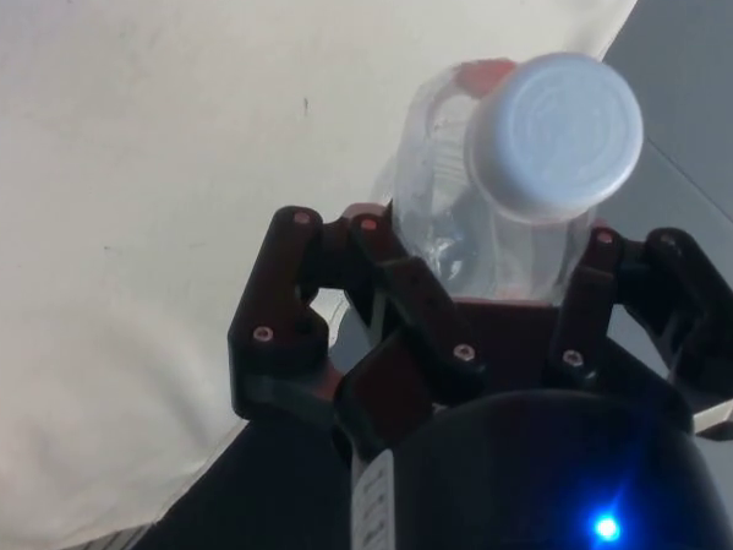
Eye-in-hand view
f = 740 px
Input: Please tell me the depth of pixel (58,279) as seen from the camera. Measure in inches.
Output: It's 19.4 in away.
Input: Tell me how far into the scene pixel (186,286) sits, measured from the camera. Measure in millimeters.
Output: Roughly 586 mm from the viewpoint.
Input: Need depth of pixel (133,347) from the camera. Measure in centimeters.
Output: I'd estimate 61.2 cm.
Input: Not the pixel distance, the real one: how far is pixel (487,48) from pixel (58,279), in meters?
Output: About 0.353 m apart.
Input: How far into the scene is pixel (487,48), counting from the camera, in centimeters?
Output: 57.6 cm, roughly.
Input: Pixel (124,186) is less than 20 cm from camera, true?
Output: nope
